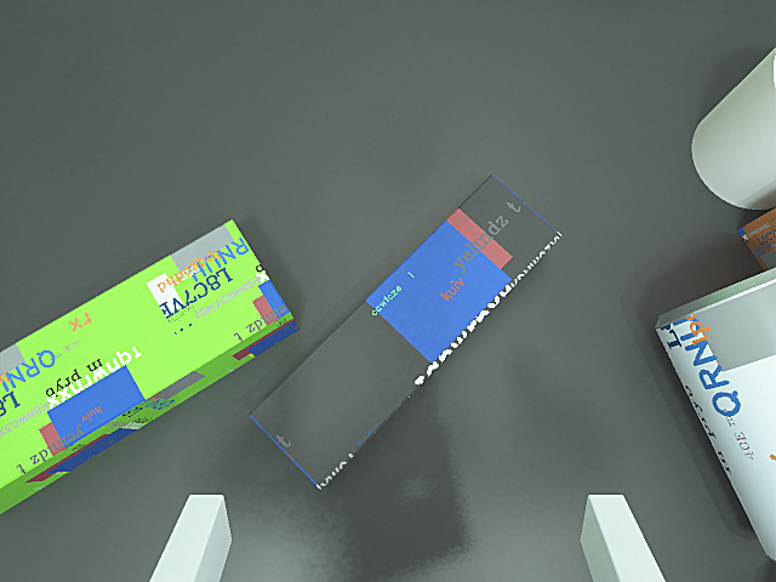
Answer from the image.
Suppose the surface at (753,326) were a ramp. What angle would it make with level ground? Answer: 38 deg
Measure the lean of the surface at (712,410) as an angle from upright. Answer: 4 deg
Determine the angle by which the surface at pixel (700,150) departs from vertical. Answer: 1 deg
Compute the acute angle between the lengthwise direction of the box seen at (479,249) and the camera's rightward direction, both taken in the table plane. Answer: 46 deg
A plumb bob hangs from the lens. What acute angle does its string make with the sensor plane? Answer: 76 deg
